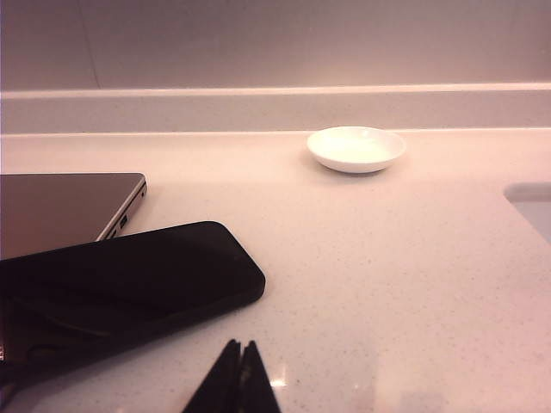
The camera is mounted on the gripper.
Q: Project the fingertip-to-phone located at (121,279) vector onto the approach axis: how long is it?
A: Roughly 4.3 inches.
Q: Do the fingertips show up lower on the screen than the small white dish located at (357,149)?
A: Yes.
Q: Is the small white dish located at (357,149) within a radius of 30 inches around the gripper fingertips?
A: Yes.
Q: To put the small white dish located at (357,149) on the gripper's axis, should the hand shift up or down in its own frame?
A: Down.
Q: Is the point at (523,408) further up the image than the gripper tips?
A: No.
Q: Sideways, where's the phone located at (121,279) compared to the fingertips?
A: Left by 3.4 inches.
